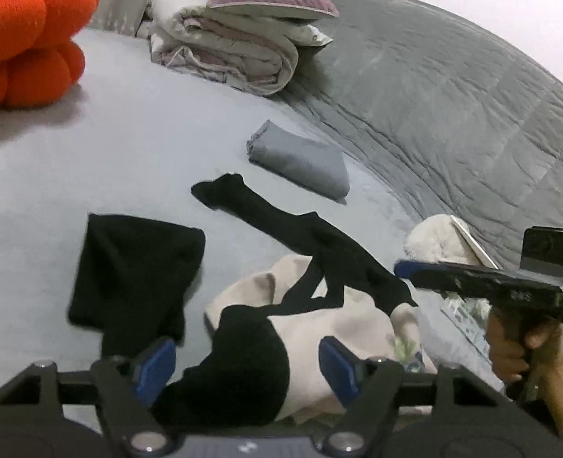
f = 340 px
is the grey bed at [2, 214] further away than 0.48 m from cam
No
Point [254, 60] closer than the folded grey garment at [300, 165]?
No
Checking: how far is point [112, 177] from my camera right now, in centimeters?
34.2 cm
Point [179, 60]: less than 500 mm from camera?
No
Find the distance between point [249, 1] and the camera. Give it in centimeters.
82.4 cm
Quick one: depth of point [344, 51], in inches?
42.7 in
